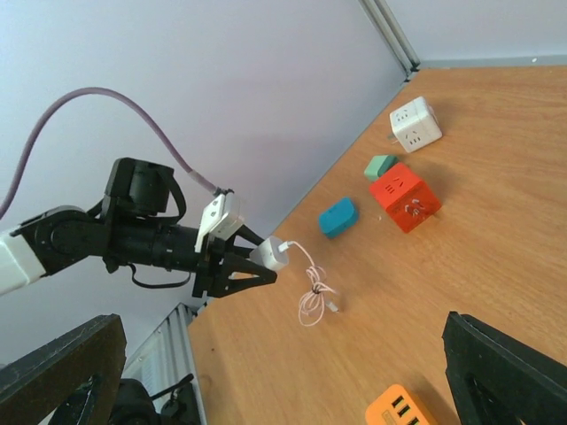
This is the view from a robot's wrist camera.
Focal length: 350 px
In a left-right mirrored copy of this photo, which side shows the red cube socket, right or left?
left

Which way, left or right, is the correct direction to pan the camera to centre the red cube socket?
right

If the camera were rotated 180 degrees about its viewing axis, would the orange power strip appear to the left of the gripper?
yes

